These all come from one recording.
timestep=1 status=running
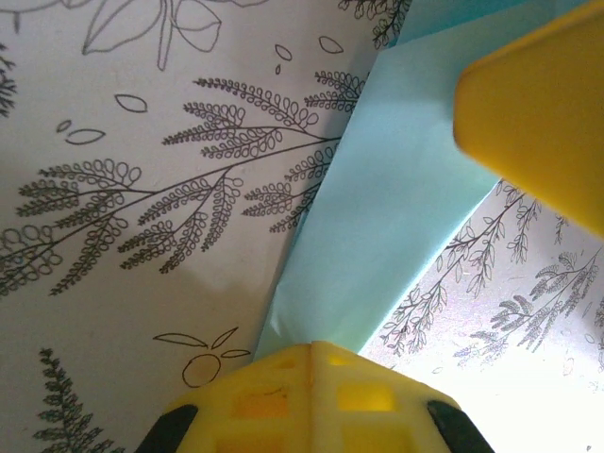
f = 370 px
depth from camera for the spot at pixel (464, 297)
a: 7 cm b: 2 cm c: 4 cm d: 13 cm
d

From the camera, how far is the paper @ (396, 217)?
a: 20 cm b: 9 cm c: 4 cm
b

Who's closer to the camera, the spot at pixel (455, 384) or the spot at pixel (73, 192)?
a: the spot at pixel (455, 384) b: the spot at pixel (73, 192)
b

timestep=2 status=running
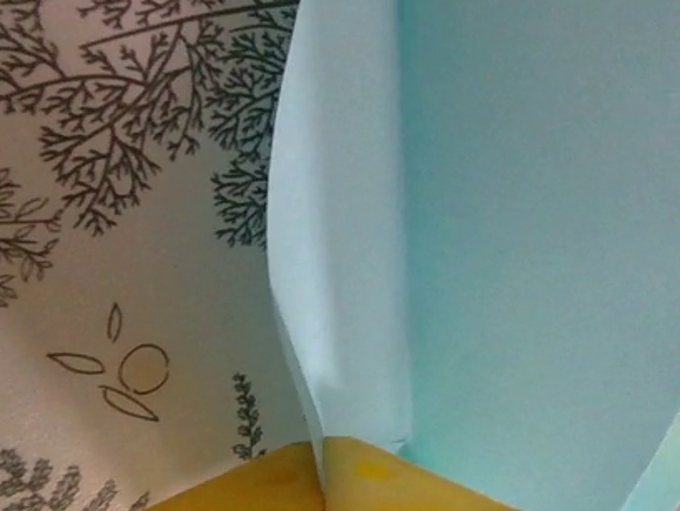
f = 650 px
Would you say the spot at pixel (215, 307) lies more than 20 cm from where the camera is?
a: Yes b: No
b

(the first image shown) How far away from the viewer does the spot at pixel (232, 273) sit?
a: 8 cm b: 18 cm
a

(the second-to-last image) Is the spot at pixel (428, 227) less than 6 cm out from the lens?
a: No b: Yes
a

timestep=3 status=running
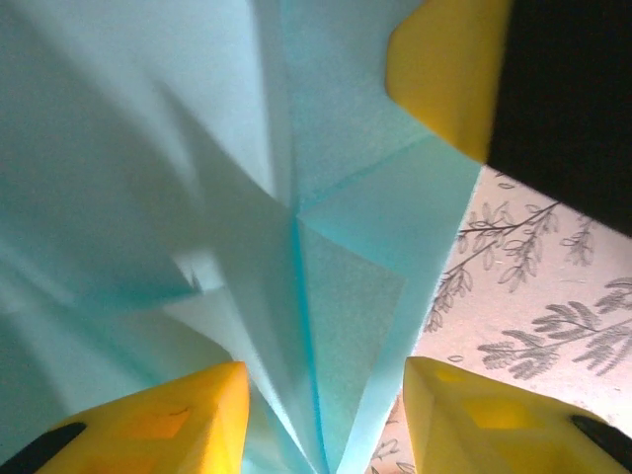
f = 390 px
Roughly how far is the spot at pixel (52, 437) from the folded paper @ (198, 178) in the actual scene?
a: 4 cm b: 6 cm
b

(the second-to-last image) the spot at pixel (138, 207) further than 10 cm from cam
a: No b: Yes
a

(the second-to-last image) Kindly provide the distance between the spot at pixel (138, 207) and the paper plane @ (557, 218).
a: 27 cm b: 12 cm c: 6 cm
c

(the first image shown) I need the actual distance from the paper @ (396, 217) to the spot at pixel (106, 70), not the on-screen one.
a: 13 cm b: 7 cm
b

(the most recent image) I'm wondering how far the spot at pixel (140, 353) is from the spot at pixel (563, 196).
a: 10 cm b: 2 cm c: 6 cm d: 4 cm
a

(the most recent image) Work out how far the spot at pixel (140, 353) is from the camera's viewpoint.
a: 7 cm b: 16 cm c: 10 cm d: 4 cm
c

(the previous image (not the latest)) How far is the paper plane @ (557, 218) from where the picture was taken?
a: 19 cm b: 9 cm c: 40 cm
b

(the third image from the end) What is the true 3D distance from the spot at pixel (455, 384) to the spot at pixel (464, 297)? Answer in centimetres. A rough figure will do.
3 cm

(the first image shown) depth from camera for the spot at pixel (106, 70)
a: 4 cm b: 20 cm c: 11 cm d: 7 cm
d

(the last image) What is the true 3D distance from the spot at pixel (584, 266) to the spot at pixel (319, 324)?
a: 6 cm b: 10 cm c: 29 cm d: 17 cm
b

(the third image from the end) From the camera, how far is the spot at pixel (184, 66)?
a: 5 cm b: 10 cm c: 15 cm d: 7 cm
d

